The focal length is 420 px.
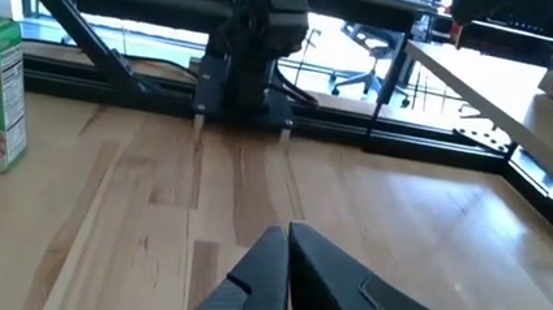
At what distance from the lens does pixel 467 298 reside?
14.00 inches

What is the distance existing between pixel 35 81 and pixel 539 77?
1.838 ft

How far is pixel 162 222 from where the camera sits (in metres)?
0.344

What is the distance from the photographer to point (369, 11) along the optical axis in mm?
886

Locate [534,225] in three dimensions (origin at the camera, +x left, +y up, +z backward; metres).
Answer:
(-0.290, -0.081, -0.492)

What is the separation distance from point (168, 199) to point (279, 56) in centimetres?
22.4

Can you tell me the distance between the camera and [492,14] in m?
0.307

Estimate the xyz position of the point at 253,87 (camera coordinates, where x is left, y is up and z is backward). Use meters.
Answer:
(0.028, 0.080, -0.509)

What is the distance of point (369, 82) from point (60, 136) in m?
3.055

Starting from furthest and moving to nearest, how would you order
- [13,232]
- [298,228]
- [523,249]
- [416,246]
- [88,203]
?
[523,249], [416,246], [88,203], [13,232], [298,228]

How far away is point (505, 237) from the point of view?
0.456 m

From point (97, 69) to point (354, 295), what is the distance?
0.533m

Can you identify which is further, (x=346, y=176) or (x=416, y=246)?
(x=346, y=176)

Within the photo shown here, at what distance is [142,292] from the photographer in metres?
0.279

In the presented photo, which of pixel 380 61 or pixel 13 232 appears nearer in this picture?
pixel 13 232

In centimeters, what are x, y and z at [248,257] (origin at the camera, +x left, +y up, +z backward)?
(0.5, -2.0, -8.1)

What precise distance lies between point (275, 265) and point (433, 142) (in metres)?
0.554

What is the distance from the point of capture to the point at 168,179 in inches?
15.75

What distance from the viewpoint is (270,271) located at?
75 mm

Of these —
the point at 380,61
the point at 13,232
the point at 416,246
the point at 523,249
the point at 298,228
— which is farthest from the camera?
the point at 380,61

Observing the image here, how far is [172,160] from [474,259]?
0.307 metres

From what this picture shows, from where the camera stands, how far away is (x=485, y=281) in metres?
0.381

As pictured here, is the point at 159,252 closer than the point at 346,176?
Yes
